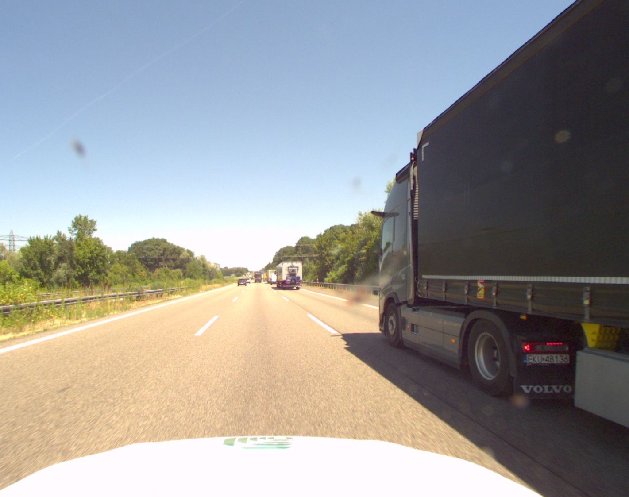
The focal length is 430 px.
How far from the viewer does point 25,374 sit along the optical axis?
6.40 m

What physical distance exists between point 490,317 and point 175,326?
9969 mm

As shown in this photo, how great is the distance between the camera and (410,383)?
630 centimetres

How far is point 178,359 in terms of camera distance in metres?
7.83

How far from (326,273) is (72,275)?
4242cm

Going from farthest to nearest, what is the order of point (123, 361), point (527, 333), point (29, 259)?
point (29, 259), point (123, 361), point (527, 333)

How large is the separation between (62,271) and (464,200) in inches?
2627

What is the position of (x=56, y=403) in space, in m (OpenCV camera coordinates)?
(-3.21, 1.91, 4.84)

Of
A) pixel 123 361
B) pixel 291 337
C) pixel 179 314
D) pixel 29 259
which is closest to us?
pixel 123 361

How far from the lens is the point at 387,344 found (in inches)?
394

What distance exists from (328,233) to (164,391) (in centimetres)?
7185

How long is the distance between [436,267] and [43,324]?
13177 mm

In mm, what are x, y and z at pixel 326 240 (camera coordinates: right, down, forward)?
(1633, -1304, 75513)

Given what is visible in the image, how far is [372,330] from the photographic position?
12.5 meters

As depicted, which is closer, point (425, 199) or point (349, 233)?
point (425, 199)

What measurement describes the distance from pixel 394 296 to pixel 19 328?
11133 millimetres

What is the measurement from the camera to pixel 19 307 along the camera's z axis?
42.3 feet

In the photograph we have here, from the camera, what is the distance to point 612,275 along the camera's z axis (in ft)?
12.8

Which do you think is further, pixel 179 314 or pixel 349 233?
pixel 349 233

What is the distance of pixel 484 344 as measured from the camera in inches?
230

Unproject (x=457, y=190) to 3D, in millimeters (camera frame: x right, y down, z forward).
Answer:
(2019, -821, 6690)

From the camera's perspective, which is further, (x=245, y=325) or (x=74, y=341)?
(x=245, y=325)

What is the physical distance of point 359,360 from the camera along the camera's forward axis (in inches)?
309
